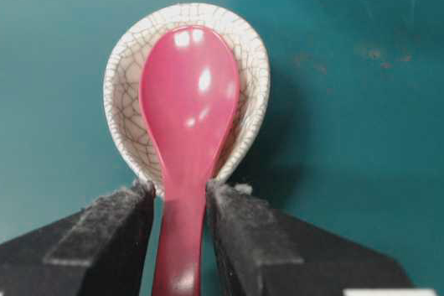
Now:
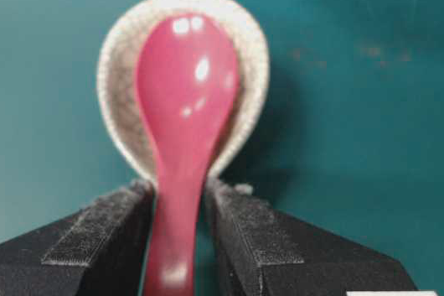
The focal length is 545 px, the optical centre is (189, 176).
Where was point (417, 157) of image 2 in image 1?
[422, 156]
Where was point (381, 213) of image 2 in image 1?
[388, 213]
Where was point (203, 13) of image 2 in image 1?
[203, 26]
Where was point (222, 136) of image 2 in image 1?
[226, 144]
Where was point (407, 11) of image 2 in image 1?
[406, 12]
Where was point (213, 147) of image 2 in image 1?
[217, 155]
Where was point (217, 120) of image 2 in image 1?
[221, 129]
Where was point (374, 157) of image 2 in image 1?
[378, 158]
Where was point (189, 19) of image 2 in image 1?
[190, 32]
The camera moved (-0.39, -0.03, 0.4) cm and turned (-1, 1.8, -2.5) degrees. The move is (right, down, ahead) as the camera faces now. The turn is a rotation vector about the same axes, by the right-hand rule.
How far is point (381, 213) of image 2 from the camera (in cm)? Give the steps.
Same point in image 1: (388, 213)
Lens distortion: small
With the camera's turn undone = (388, 213) rotated by (1, -1.8, 2.5) degrees = (367, 211)
Disparity in x = 367 - 381 = -14 px
Pixels from centre = 367 - 189 = 178 px
Depth = (focal length * move right - pixels from centre * move ahead) / disparity = (545 * (-0.39) - 178 * 0.4) / (-14) = (-212.55 - 71.2) / (-14) = -283.75 / (-14) = 20.3 cm
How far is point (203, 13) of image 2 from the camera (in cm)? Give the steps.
Same point in image 1: (203, 26)
Lens distortion: small
With the camera's turn undone = (203, 26) rotated by (1, -1.8, 2.5) degrees = (193, 16)
Disparity in x = 193 - 203 = -10 px
Pixels from centre = 193 - 189 = 4 px
Depth = (focal length * move right - pixels from centre * move ahead) / disparity = (545 * (-0.39) - 4 * 0.4) / (-10) = (-212.55 - 1.6) / (-10) = -214.15 / (-10) = 21.4 cm
